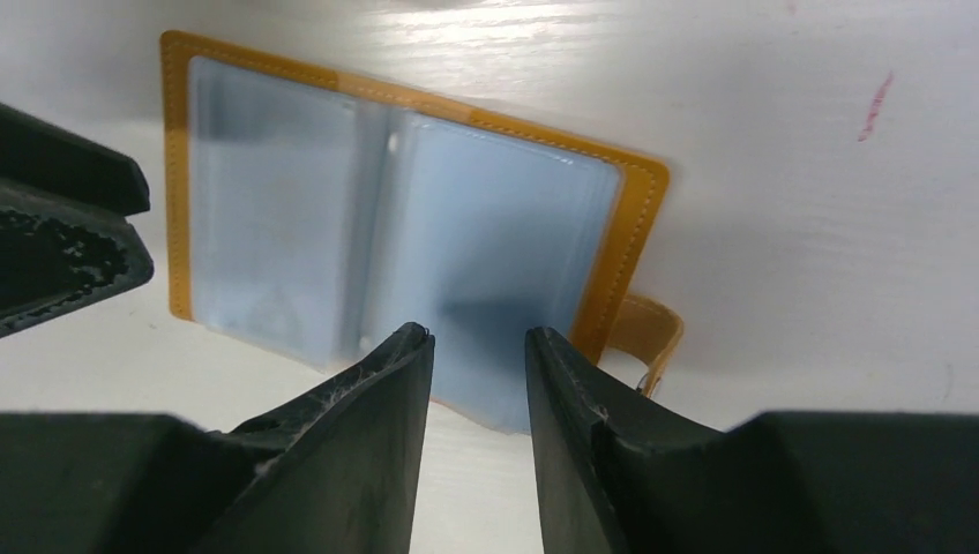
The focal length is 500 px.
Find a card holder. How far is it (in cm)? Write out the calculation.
Pixel: (379, 207)
Edges: (167, 176), (680, 323)
Apparent size = √((680 − 167)² + (323 − 176)²) = 534 px
True size ≈ 18.5 cm
Depth = focal length × true size / apparent size = 500 × 18.5 / 534 = 17.3 cm
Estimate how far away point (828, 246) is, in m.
0.144
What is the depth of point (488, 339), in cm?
17.6
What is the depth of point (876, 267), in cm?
14.3
